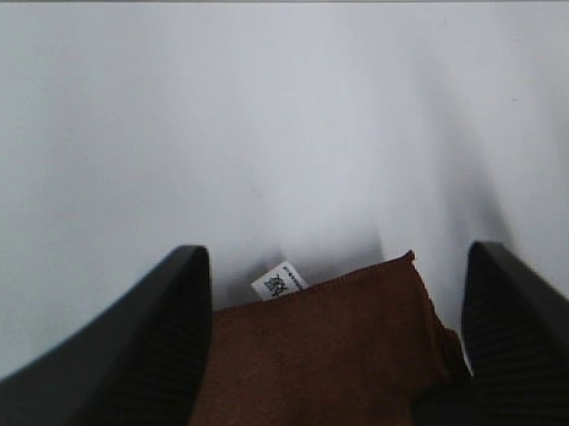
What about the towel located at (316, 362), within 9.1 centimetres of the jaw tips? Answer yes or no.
no
